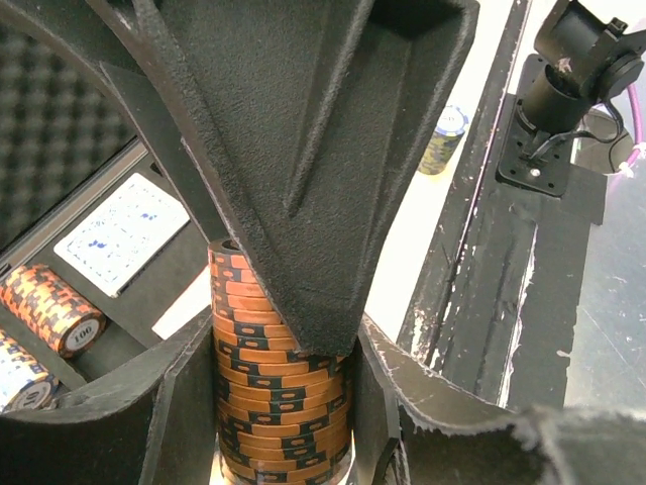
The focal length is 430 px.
<question>which one is more distant the spot at pixel (16, 75) or the spot at pixel (163, 139)</question>
<answer>spot at pixel (16, 75)</answer>
<question>Does the camera see the spot at pixel (543, 425) from a shorter distance than the spot at pixel (363, 437)?</question>
<answer>Yes</answer>
<question>Give me the range from the camera to the spot at pixel (87, 408). Use mm. Number only.</question>
<answer>65</answer>
<question>For this image, determine the depth of the spot at pixel (374, 399). Use mm. Number only.</question>
<answer>88</answer>
